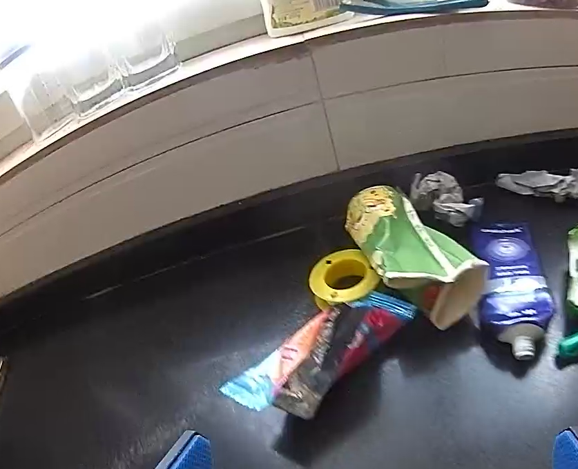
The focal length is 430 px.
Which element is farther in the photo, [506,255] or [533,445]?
[506,255]

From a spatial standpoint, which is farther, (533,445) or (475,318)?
(475,318)

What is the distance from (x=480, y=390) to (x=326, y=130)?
0.836 feet

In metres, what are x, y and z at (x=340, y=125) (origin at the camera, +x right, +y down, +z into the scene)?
(0.043, -0.099, 0.374)

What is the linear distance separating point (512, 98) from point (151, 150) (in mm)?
339

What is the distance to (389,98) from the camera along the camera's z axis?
35.9cm

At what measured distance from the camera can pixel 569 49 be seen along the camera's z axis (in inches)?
12.44

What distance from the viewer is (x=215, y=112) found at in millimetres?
360

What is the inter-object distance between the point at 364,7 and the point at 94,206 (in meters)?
0.311

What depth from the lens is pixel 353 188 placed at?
0.395m

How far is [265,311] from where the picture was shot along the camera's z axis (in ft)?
1.117

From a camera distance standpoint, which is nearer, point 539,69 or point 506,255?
point 506,255

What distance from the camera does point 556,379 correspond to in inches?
8.42

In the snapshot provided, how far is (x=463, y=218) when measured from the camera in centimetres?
33.4

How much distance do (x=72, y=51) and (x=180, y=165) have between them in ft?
0.585

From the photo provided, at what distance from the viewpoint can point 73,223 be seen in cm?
41.1

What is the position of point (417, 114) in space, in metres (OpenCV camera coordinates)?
(0.112, -0.113, 0.367)
